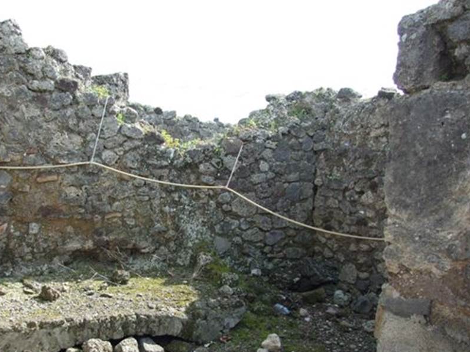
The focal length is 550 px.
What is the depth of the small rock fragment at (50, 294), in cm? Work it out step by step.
Edges: (38, 294), (60, 294)
Physical size: about 16.2 cm
Size in the image = 60 - 38 = 22 px
Distance = focal length * physical size / size in the image = 550 * 16.2 / 22 = 405.0 cm
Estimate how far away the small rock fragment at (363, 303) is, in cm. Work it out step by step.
Edges: (352, 305), (376, 305)
Physical size: about 19.7 cm
Size in the image = 376 - 352 = 24 px
Distance = focal length * physical size / size in the image = 550 * 19.7 / 24 = 451.5 cm
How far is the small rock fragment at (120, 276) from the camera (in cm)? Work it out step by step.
Edges: (110, 277), (130, 277)
Physical size: about 16.9 cm
Size in the image = 130 - 110 = 20 px
Distance = focal length * physical size / size in the image = 550 * 16.9 / 20 = 464.8 cm
